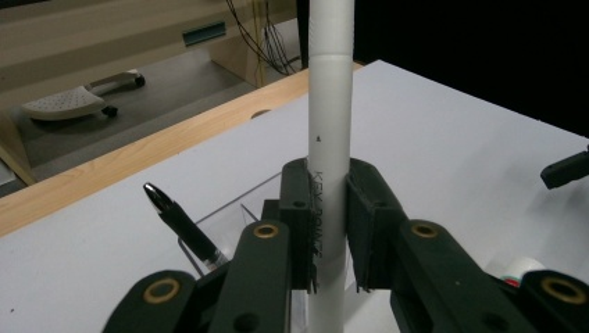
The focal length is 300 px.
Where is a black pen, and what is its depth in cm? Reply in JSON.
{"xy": [182, 224], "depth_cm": 16.0}
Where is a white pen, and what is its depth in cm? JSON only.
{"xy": [329, 131], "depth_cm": 8.9}
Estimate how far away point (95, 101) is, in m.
1.520
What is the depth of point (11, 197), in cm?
36.5
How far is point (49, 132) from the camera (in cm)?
152.3
